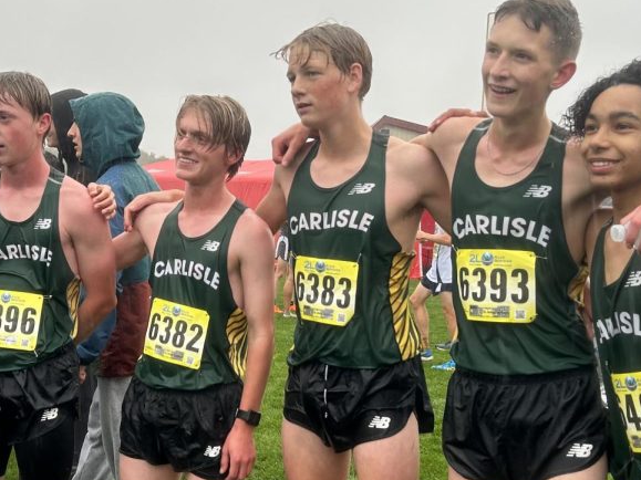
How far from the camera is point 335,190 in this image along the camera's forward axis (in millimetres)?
3026

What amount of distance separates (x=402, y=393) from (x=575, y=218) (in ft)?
2.64

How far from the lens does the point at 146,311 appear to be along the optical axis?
13.9ft

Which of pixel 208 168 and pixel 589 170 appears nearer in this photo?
pixel 589 170

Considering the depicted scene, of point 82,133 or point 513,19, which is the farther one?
point 82,133

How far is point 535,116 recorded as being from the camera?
269cm

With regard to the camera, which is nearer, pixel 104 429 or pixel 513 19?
pixel 513 19

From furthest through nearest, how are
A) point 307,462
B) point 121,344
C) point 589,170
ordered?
point 121,344
point 307,462
point 589,170

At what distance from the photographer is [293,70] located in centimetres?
306

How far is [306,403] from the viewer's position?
2.98 metres

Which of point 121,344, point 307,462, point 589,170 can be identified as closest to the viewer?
point 589,170

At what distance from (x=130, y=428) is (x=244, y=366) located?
1.62ft

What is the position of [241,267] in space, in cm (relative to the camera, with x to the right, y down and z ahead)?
(-29, 10, 313)

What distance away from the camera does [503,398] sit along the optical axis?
2.58 m

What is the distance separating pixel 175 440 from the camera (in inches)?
121

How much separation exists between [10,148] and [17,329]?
2.35ft

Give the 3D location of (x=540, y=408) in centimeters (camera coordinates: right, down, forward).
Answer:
(63, 49, 253)

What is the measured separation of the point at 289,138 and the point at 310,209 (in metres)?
0.38

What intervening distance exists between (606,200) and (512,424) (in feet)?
2.46

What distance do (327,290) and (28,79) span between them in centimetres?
152

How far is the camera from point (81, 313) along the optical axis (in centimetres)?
355

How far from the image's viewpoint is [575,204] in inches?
103

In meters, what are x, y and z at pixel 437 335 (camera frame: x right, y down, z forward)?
(1.83, 1.52, 13.69)
